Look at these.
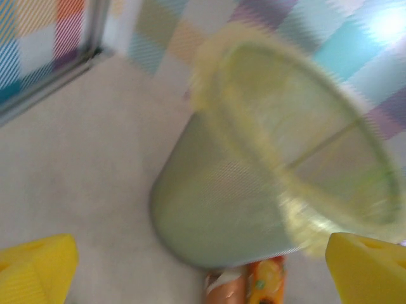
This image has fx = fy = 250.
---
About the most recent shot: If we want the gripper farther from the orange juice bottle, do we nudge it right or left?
left
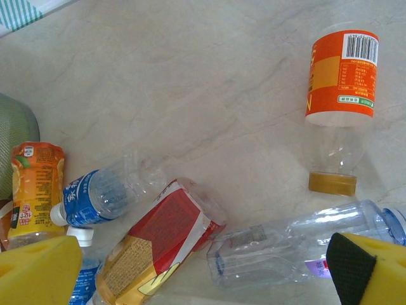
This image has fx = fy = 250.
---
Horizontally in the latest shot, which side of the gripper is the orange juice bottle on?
left
